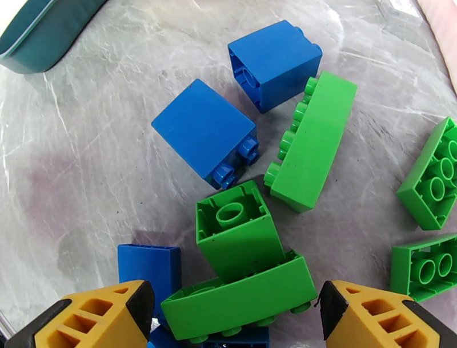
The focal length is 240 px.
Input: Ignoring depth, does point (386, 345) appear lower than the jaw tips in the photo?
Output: Yes
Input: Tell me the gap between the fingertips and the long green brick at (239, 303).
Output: 0.6 cm
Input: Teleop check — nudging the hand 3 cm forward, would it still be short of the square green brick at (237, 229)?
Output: No
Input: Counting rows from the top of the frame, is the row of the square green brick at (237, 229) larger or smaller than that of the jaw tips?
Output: Smaller
